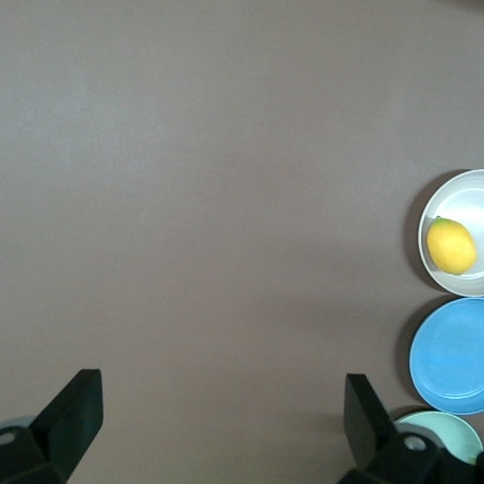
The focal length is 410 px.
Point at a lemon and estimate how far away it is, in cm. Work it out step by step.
Position in the image: (451, 244)
Edges: (427, 238), (476, 255)
Size in the image = √((476 - 427)² + (255 - 238)²) = 52 px
Real size ≈ 7.3 cm
Distance from the camera = focal length · real size / size in the image = 410 · 7.3 / 52 = 57.6 cm
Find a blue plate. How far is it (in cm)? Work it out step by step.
Position in the image: (470, 347)
Edges: (468, 298), (468, 413)
Size in the image = 413 - 298 = 115 px
Real size ≈ 19.3 cm
Distance from the camera = focal length · real size / size in the image = 410 · 19.3 / 115 = 68.8 cm
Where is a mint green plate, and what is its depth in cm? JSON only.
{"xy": [461, 439], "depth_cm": 68.2}
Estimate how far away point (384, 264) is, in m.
0.652
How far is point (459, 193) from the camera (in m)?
0.633
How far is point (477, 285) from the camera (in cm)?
64.7
